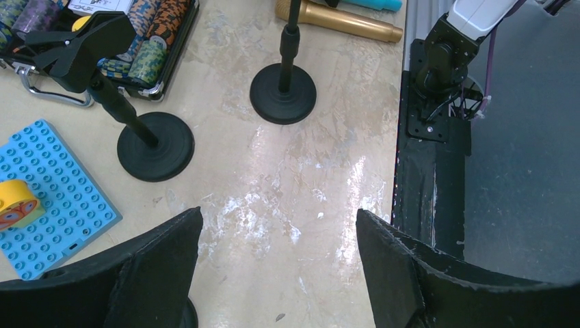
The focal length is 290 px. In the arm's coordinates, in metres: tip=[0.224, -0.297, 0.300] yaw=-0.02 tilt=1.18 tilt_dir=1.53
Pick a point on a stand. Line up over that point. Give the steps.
Stand: pixel (282, 89)
Going straight down, the gripper lands at: (276, 251)
Offset right in the picture: about 0.006 m
Offset up in the picture: about 0.247 m
Picture right, in the arm's axes = (cos(yaw), sin(yaw)) = (cos(-0.02), sin(-0.02)) = (1.000, -0.020)
Picture up, in the arm's axes = (-sin(yaw), cos(yaw)) = (0.020, 1.000)
Move = offset right * picture right + offset up * picture up = 0.006 * (1.000, -0.020) + 0.247 * (0.020, 1.000) = (0.011, 0.247) m
Goal = tip + move = (0.224, -0.297) + (0.011, 0.247) = (0.235, -0.050) m
Distance to move = sqrt(0.011^2 + 0.247^2) = 0.247 m
Lined up already (within 0.02 m)? 0.247 >= 0.02, so no
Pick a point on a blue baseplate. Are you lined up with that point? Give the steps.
Blue baseplate: pixel (39, 160)
Going straight down, the gripper lands at: (276, 251)
Offset right in the picture: about -0.332 m
Offset up in the picture: about 0.116 m
Picture right, in the arm's axes = (cos(yaw), sin(yaw)) = (cos(-0.02), sin(-0.02)) = (1.000, -0.020)
Picture up, in the arm's axes = (-sin(yaw), cos(yaw)) = (0.020, 1.000)
Move = offset right * picture right + offset up * picture up = -0.332 * (1.000, -0.020) + 0.116 * (0.020, 1.000) = (-0.330, 0.123) m
Goal = tip + move = (0.224, -0.297) + (-0.330, 0.123) = (-0.106, -0.174) m
Distance to move = sqrt((-0.330)^2 + 0.123^2) = 0.352 m
Lined up (within 0.02 m)? 0.352 >= 0.02, so no
